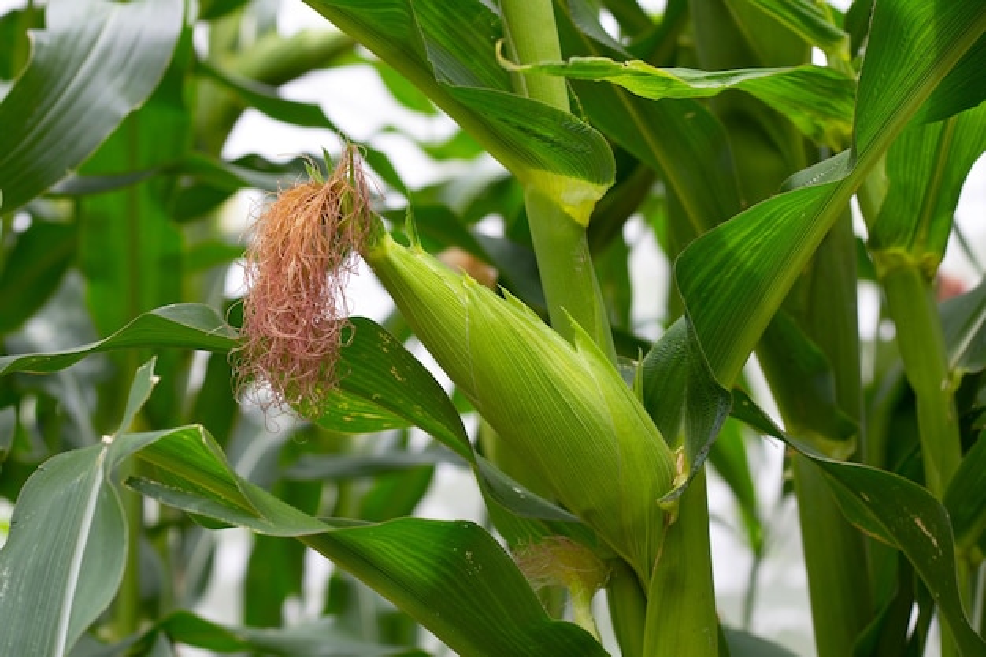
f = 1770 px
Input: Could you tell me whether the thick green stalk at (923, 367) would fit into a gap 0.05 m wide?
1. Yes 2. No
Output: 1
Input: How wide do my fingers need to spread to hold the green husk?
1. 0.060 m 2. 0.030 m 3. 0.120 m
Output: 1
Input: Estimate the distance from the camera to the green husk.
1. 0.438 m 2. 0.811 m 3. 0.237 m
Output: 2
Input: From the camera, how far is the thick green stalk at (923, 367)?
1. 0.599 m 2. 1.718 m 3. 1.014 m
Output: 3
